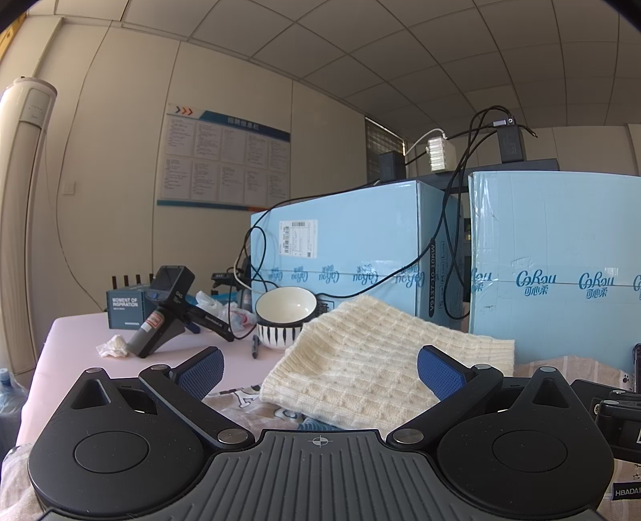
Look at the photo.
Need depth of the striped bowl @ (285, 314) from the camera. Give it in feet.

1.7 ft

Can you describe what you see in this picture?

My black gripper is in front of a pale table holding cream knitted fabric, a striped bowl, a black device on a stand and a tangle of cables, with large light blue boxes behind and a notice board on the wall.

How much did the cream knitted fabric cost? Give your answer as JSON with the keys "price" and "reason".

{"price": null, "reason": "I can't tell what it cost from a photo, as no price is shown."}

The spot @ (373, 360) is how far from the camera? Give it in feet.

0.9 ft

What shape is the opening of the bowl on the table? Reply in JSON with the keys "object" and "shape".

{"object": "bowl", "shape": "round"}

